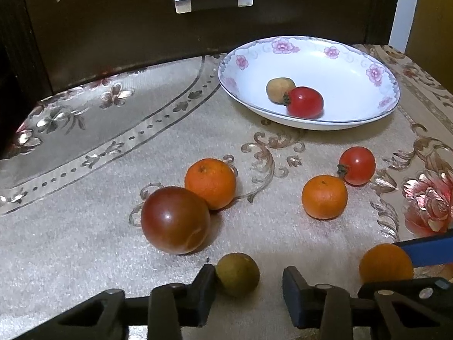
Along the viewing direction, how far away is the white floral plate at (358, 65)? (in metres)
0.283 metres
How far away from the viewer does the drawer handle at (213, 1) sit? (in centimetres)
25.7 centimetres
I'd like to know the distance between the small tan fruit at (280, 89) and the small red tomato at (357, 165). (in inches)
4.1 inches
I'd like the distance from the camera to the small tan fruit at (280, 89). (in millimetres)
244 millimetres
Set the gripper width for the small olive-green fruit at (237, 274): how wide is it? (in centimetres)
2.2 centimetres
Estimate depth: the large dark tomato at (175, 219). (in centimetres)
15.1 centimetres
